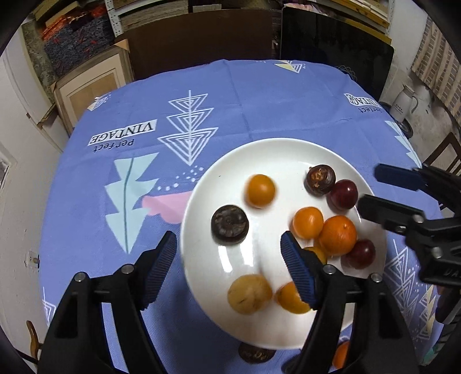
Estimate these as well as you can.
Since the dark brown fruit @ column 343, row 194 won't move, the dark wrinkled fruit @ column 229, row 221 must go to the right in the image to meet it.
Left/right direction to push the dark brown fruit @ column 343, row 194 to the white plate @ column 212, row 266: left.
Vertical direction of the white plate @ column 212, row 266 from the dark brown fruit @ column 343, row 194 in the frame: down
